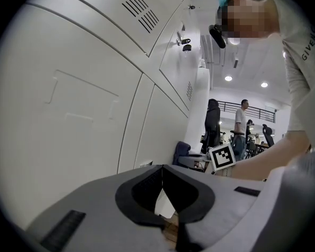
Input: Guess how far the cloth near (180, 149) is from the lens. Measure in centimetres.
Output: 29.1 cm
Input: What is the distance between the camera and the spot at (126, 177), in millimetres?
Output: 75 mm
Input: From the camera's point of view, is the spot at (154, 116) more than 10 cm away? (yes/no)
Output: yes
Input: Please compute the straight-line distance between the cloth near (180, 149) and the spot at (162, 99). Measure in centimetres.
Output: 21.1 cm
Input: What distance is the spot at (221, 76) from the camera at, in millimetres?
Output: 3765 mm
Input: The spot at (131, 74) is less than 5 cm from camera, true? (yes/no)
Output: no
